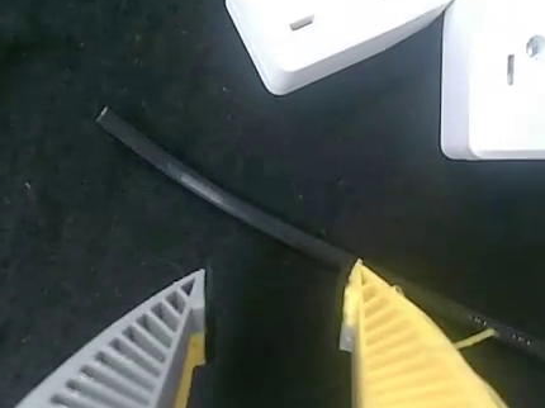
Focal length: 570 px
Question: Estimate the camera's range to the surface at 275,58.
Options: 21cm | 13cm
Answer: 13cm

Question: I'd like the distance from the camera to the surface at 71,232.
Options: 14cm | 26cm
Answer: 14cm

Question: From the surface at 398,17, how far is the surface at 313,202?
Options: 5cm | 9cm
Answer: 5cm

